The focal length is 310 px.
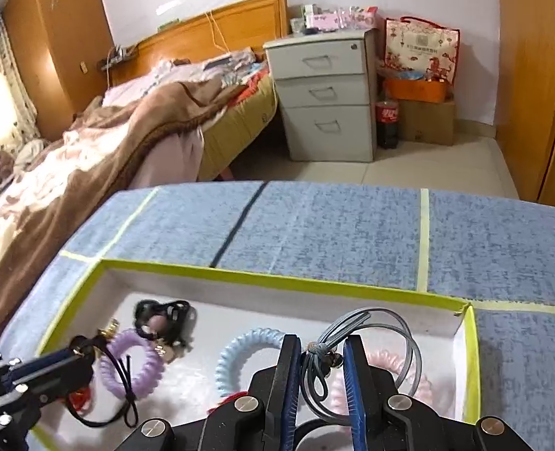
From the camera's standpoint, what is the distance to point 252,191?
308 millimetres

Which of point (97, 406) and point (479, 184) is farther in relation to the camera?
point (479, 184)

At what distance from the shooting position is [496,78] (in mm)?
1118

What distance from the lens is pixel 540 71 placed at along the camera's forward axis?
584 mm

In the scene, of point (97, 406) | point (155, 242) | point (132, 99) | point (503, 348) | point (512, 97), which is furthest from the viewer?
point (132, 99)

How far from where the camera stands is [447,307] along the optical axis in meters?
0.133

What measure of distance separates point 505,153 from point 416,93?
1.633 feet

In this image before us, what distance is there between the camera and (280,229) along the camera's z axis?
0.821ft

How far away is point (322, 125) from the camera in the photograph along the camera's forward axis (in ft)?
4.111

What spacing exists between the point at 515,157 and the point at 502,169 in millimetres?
162

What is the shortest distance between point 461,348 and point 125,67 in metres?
2.455

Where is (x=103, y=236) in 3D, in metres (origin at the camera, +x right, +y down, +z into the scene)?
(-0.212, 0.006, 0.328)

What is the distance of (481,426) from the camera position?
5.1 cm

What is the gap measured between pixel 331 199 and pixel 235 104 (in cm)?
94.2

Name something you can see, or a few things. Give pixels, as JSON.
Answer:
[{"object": "grey cord necklace", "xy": [370, 322]}, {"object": "pink coil band", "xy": [388, 362]}]

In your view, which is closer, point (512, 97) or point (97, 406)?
point (97, 406)

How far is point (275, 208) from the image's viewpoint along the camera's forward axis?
0.899ft

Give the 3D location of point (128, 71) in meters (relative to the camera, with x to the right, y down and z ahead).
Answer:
(-1.117, -1.154, 1.846)
